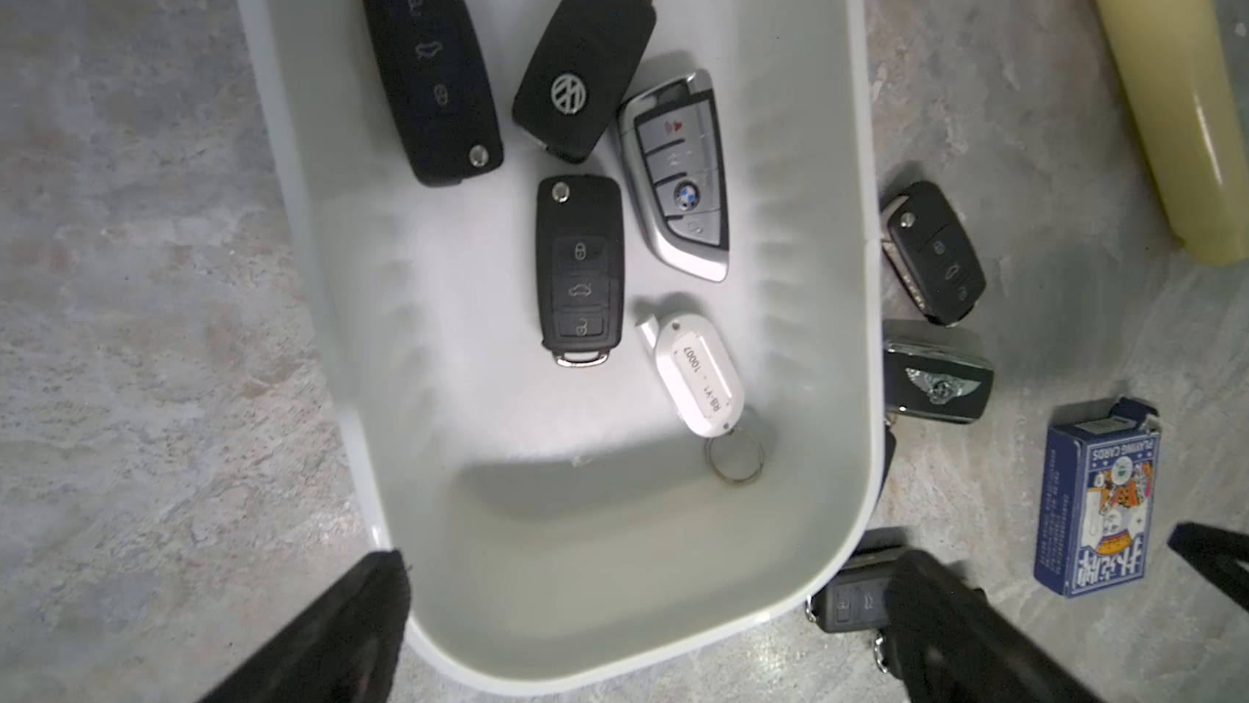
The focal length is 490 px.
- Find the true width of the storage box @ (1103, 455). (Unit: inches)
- 2.5 inches.
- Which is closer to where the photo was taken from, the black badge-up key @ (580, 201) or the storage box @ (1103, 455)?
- The black badge-up key.
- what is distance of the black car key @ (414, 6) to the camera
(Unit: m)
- 0.162 meters.
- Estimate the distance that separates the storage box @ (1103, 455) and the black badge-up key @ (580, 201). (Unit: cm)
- 31.1 centimeters.
